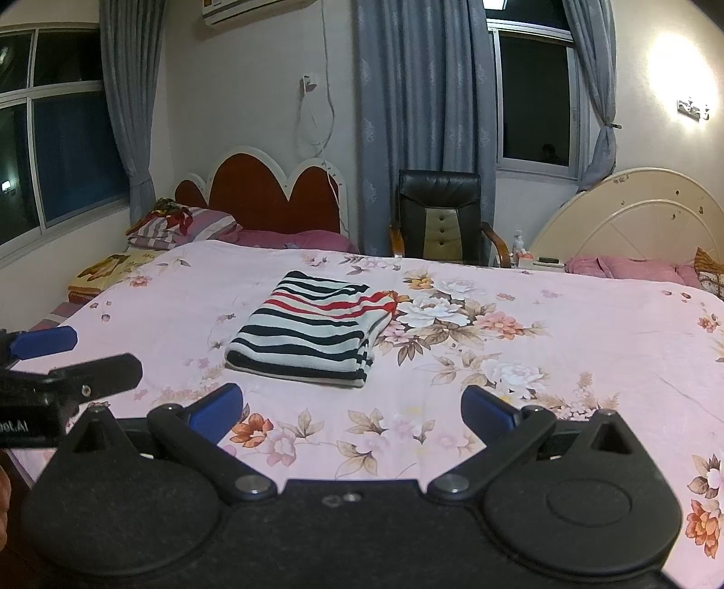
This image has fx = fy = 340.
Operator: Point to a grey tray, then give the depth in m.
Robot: No grey tray in this image
Operator: Measure how far the surface at (x=326, y=398) and the cream headboard at pixel (x=633, y=217) are from each other. Report lengths in m.
Robot: Approx. 2.1m
Operator: Which one is more distant from the lens: the bed at pixel (x=565, y=326) or the surface at (x=227, y=178)?
Robot: The surface at (x=227, y=178)
Operator: Where in the image can you see the shirt?
Robot: (x=312, y=328)
Operator: Point to a red headboard.
Robot: (x=271, y=195)
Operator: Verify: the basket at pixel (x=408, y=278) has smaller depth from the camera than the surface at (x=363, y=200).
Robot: Not in frame
Operator: Kindly provide the distance between the surface at (x=517, y=206) and the surface at (x=168, y=141). Report lengths in m.
Robot: Approx. 2.5m
